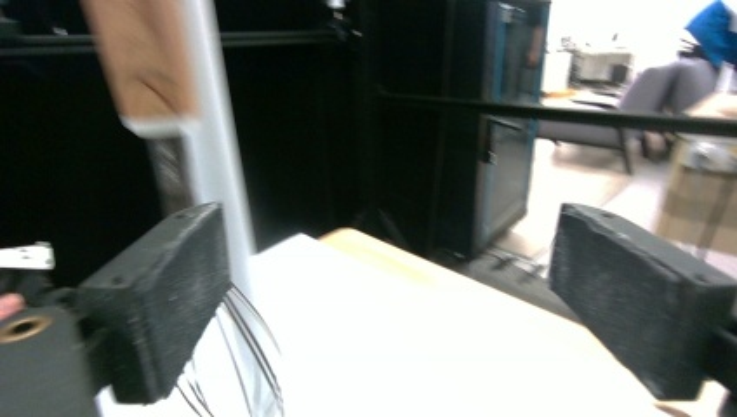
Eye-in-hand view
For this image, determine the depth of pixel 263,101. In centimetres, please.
130.1
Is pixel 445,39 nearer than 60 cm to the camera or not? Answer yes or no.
no
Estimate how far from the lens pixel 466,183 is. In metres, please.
1.571
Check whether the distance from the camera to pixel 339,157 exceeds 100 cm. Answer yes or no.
yes
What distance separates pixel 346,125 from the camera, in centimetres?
159.3
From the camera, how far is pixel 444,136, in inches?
57.7
